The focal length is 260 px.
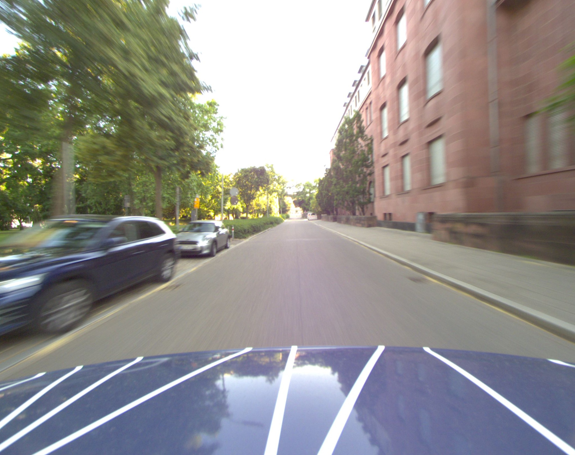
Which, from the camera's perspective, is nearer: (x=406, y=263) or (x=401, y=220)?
(x=406, y=263)

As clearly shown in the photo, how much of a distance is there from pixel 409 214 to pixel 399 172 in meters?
3.24

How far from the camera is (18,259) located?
407 centimetres

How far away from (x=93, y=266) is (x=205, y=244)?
567 cm

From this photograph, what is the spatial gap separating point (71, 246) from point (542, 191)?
14.0 m

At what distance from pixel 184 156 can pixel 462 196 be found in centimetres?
1357

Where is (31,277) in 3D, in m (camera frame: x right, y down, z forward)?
(-3.33, 0.64, 3.48)

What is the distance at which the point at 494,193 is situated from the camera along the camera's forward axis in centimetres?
987

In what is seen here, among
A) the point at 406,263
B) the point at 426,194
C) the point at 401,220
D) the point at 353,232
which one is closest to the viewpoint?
the point at 406,263

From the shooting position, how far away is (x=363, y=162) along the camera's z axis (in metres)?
25.1

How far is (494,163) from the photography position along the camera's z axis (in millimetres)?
9868

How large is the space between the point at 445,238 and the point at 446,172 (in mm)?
3494

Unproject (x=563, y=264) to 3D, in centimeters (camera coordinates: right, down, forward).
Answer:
(597, 79, 543)

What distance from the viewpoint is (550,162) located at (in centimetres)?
882

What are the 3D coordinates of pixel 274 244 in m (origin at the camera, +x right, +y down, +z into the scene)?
(-0.70, 0.93, 14.77)

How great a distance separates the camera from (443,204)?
1146 cm

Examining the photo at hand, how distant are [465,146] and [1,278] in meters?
13.1

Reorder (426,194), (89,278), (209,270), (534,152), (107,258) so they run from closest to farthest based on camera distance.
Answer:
1. (89,278)
2. (107,258)
3. (209,270)
4. (534,152)
5. (426,194)

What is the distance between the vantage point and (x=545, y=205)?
8688mm

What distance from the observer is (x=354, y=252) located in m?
11.0

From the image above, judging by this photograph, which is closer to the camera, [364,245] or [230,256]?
[230,256]

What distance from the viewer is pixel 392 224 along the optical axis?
17471 mm

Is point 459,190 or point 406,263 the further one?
point 459,190
